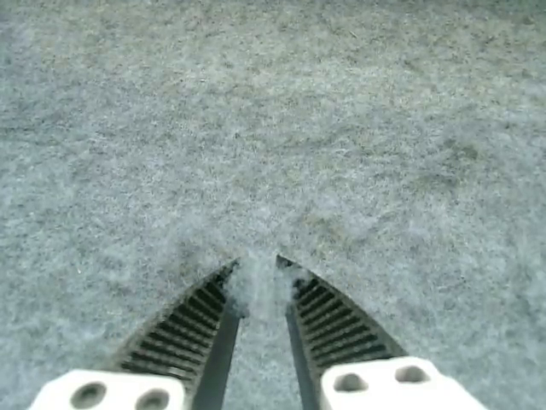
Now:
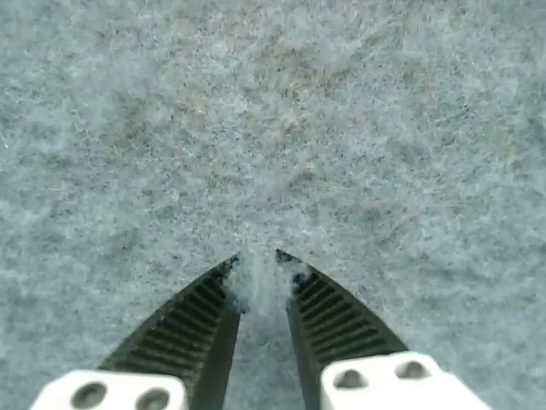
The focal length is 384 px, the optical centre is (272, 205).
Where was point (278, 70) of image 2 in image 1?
[309, 233]
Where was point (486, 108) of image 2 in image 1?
[480, 282]
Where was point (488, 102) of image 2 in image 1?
[481, 277]
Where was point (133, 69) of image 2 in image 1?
[194, 221]
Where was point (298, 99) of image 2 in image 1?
[323, 258]
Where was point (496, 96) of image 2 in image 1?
[487, 272]
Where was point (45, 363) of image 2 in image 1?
out of view
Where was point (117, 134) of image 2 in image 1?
[172, 271]
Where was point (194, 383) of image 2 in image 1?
on the gripper
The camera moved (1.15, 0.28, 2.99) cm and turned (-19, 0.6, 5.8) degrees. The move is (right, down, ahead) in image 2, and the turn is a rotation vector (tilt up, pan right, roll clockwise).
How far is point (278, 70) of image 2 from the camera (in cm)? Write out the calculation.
In image 1: (309, 233)
Lens distortion: small
Corrected for the turn = (309, 233) rotated by (19, -0.6, -5.8) degrees = (302, 100)
Parallax in y = 100 − 70 = 30 px
Pixels from centre = 100 − 205 = -105 px
Depth = (focal length × move down − pixels from centre × move ahead) / parallax = (384 × 0.28 − (-105) × 2.99) / 30 = (107.52 − (-313.95)) / 30 = 421.47 / 30 = 14.0 cm
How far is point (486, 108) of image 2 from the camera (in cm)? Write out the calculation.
In image 1: (480, 282)
Lens distortion: small
Corrected for the turn = (480, 282) rotated by (19, -0.6, -5.8) degrees = (475, 132)
Parallax in y = 132 − 108 = 24 px
Pixels from centre = 132 − 205 = -73 px
Depth = (focal length × move down − pixels from centre × move ahead) / parallax = (384 × 0.28 − (-73) × 2.99) / 24 = (107.52 − (-218.27)) / 24 = 325.79 / 24 = 13.6 cm
